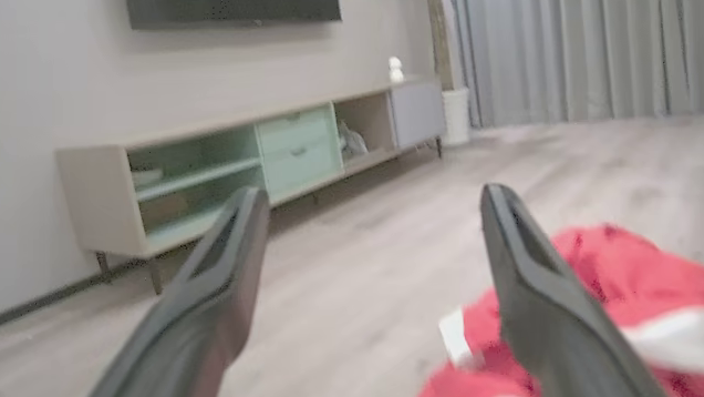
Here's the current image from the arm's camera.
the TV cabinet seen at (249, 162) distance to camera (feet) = 6.8
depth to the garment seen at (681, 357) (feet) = 0.9
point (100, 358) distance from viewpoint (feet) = 4.7
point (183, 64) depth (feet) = 7.2
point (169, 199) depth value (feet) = 6.8
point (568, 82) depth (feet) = 11.9
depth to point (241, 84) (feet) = 8.0
